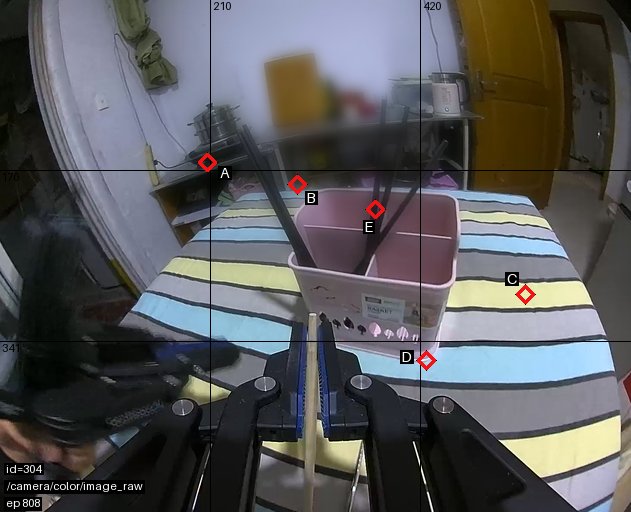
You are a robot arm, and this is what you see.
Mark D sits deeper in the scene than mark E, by 1.4 inches.
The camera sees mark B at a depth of 63.7 inches.
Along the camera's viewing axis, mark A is 49.0 inches out.
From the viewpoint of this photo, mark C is 10.2 inches away.
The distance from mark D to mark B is 59.0 inches.
